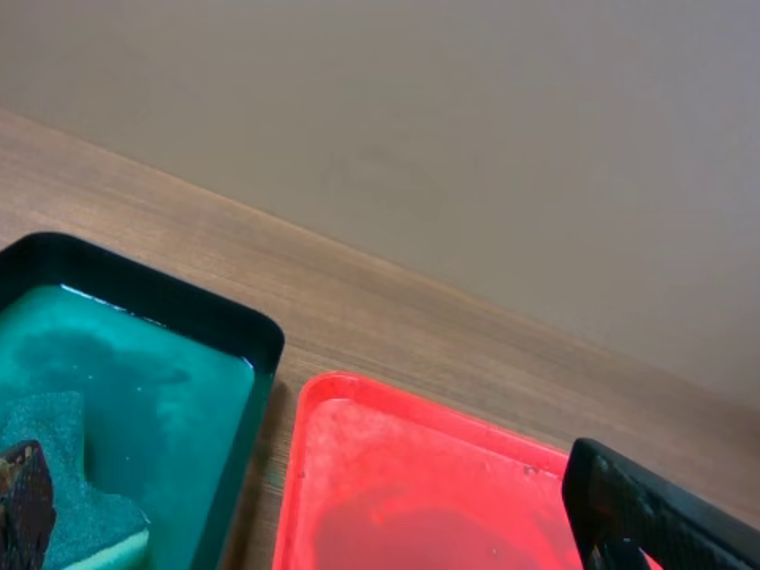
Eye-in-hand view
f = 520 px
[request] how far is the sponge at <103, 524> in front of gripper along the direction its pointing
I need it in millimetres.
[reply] 74 mm
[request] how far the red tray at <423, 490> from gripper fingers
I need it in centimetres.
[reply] 27.0 cm
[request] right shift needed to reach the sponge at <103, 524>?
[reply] no
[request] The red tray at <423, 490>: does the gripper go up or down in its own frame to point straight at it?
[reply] down
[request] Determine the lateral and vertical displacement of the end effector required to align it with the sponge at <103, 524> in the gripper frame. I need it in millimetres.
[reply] 84 mm to the left, 108 mm down
